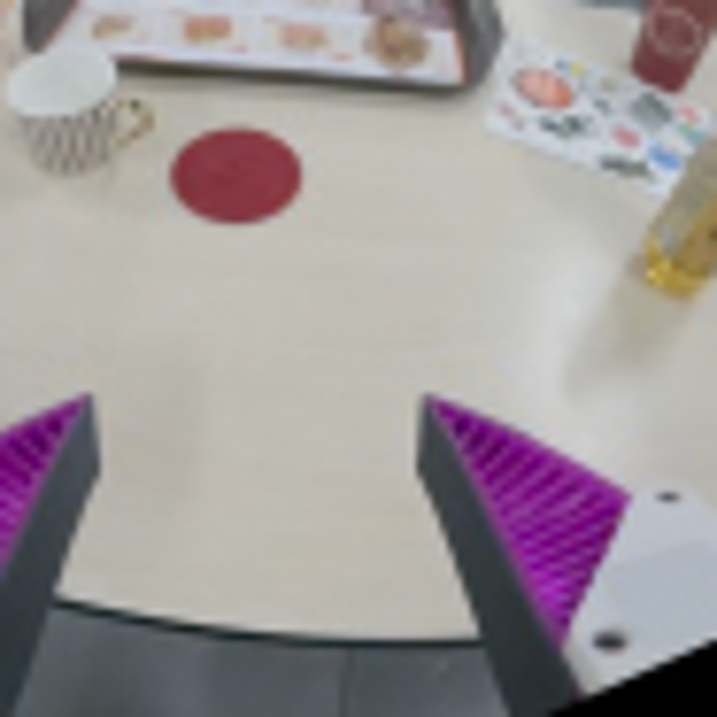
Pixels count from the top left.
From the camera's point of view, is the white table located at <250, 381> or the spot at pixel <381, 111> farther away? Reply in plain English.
I'd go with the spot at pixel <381, 111>.
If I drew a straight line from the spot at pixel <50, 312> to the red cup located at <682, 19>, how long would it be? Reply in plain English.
Close to 55.5 centimetres.
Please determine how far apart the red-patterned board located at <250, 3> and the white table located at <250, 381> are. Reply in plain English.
I get 37.1 centimetres.
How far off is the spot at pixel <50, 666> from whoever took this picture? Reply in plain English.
87.5 centimetres, roughly.
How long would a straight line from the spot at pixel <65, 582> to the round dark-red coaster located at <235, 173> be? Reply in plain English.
It comes to 29.0 centimetres.
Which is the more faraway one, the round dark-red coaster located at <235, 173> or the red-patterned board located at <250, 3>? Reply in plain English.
The red-patterned board.
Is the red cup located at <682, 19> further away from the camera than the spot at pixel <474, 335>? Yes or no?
yes
